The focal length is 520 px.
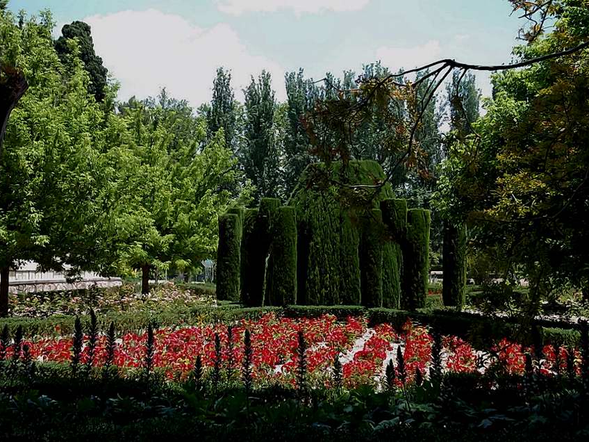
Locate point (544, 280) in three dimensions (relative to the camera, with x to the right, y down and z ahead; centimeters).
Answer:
(232, 55, 480)

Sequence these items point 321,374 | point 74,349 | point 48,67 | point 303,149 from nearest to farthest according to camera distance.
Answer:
point 74,349
point 321,374
point 48,67
point 303,149

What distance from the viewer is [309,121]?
14.4ft

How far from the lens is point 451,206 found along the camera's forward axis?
14.1m

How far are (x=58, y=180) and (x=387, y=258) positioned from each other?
8.00 metres

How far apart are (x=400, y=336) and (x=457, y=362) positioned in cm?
293

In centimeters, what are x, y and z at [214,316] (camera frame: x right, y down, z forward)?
(-175, 210, 1151)

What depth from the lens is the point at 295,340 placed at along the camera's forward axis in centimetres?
834

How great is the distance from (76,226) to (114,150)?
3.35 metres

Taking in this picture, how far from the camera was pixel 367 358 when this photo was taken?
284 inches

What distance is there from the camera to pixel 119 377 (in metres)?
5.36

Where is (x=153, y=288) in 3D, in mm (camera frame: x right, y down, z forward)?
(-5497, 2635, 20373)

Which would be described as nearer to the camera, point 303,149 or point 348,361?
point 348,361

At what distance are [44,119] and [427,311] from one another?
967cm

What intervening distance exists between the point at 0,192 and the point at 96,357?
6.37 metres

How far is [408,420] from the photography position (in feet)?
12.1

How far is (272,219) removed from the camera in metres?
13.0

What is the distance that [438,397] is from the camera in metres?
4.13

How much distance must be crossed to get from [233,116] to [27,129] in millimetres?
24552

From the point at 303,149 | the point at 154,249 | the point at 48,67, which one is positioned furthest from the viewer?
the point at 303,149

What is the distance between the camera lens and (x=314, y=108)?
4439 millimetres

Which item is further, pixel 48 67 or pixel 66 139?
pixel 48 67

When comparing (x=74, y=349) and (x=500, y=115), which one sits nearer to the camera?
(x=74, y=349)
